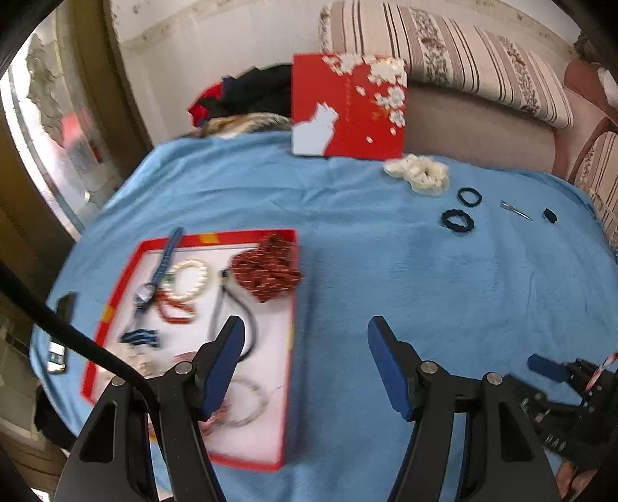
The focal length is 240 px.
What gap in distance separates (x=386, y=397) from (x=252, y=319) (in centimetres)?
15.6

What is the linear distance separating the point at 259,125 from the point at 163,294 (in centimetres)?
49.1

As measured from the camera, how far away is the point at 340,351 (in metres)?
0.220

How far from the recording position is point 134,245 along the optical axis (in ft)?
1.137

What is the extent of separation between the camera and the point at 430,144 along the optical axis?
48.0cm

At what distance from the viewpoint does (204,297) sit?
26.3 centimetres

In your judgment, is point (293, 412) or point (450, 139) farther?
point (450, 139)

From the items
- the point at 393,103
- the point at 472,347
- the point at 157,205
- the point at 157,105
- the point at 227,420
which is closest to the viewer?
the point at 227,420

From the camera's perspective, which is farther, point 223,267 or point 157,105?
point 157,105

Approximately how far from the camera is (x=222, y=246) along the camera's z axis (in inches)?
12.26

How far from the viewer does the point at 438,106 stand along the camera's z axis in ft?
1.366

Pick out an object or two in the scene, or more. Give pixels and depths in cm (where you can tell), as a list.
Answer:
- red-rimmed tray (290, 309)
- phone (57, 358)
- metal hair clip (516, 211)
- striped cushion (444, 62)
- cream scrunchie (419, 176): 36.0 cm
- red box lid (348, 108): 40.3 cm

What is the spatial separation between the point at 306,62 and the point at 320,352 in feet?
1.673

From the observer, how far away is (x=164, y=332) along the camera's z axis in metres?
0.234

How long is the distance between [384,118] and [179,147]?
0.518 meters

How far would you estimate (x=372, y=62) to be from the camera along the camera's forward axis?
33.8 centimetres

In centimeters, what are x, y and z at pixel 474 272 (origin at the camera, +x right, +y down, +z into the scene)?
(22.3, 2.0, 26.0)

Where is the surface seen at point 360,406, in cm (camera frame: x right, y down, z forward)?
(4.8, 13.5, 18.0)
